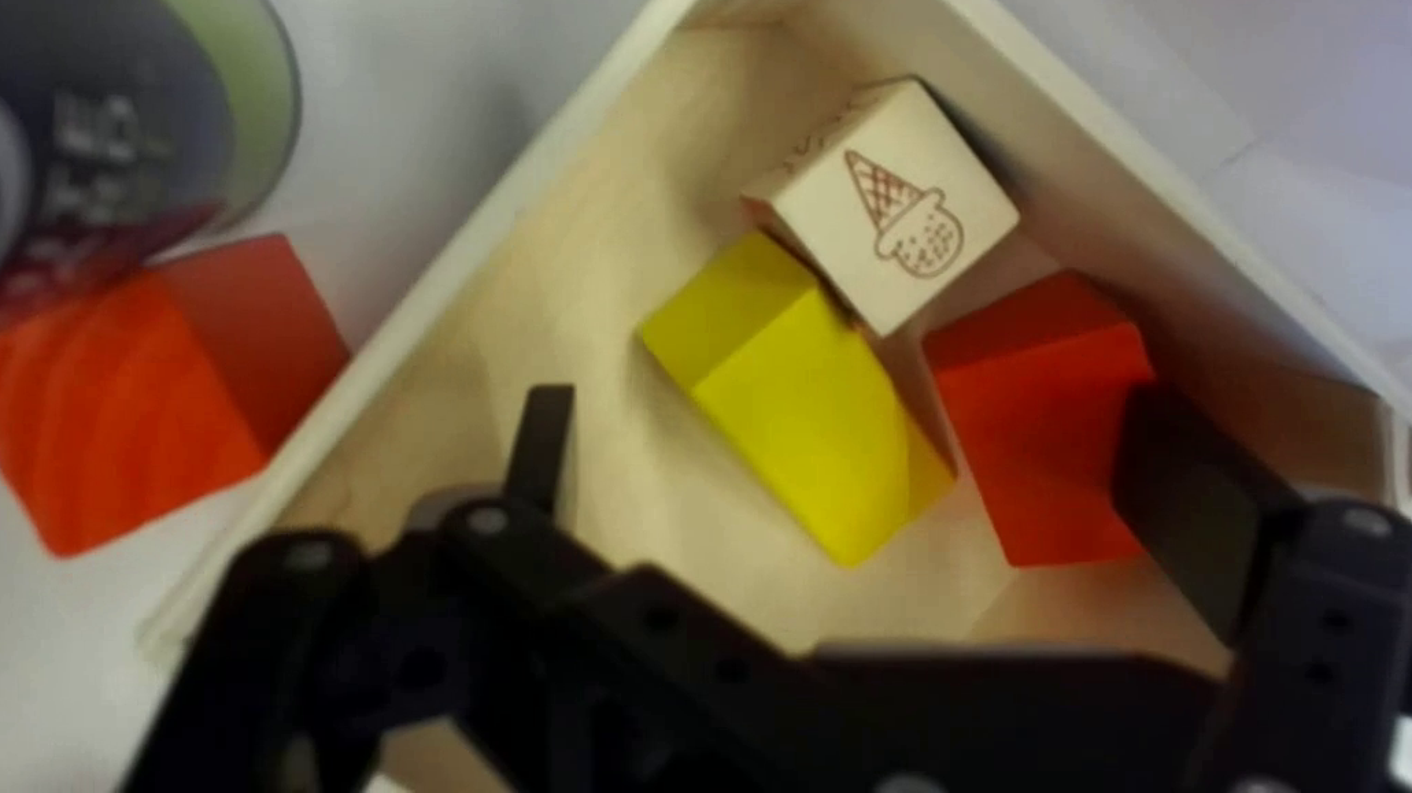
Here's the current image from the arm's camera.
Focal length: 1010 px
Check this for me: is the yellow block at pixel (798, 403) narrower than 5 centimeters?
yes
Relative to the photo, should the open-topped wooden box at pixel (606, 218) be pushed down or up so it arrives at the yellow block at pixel (798, 403)?
down
